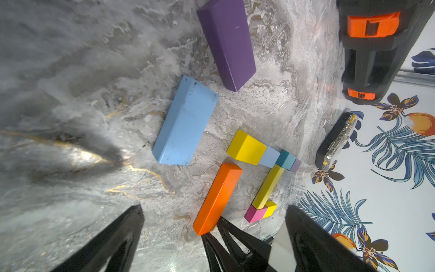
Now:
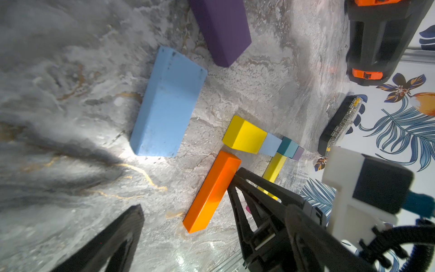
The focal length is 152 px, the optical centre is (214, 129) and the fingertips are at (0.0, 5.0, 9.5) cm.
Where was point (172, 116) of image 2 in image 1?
[189, 131]
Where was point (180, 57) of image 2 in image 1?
[200, 86]
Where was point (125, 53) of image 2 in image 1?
[157, 81]
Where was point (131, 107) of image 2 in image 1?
[157, 122]
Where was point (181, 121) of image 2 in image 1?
[196, 136]
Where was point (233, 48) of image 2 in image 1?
[240, 76]
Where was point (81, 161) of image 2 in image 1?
[114, 165]
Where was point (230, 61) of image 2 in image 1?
[238, 87]
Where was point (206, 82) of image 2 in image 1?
[217, 102]
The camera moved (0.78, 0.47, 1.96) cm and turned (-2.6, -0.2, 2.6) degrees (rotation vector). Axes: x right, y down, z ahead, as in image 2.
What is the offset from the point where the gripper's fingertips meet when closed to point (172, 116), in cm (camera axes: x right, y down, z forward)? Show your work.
In image 1: (189, 131)
Lens distortion: small
Corrected for the turn = (189, 131) rotated by (2.6, 0.2, -2.6) degrees = (189, 125)
Disparity in x = 189 − 172 = 17 px
Pixels from centre = 189 − 214 = -25 px
Depth = (focal length × move right − pixels from centre × move ahead) / disparity = (152 × 0.78 − (-25) × 1.96) / 17 = (118.56 − (-49)) / 17 = 167.56 / 17 = 9.9 cm
Right of the camera = (x − centre x) × depth / focal length = (172 − 214) × 9.9 / 152 = -2.7 cm
Down from the camera = (y − centre y) × depth / focal length = (116 − 129) × 9.9 / 152 = -0.8 cm
From the fingertips = (right, down, depth) − fingertips = (-2.7, -0.8, 9.9) − (0.0, 5.0, 9.5) = (-2.7, -5.8, 0.4) cm
Between the fingers? no
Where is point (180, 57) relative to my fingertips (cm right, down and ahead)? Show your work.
In image 1: (200, 86)
Lens distortion: small, but non-square pixels can throw off triangulation
Depth by eye ≈ 8.3 cm
Right of the camera ≈ -1.8 cm
Down from the camera ≈ -3.7 cm
From the fingertips = (right, down, depth) − fingertips = (-1.8, -3.7, 8.3) − (0.0, 5.0, 9.5) = (-1.8, -8.7, -1.2) cm
Between the fingers? no
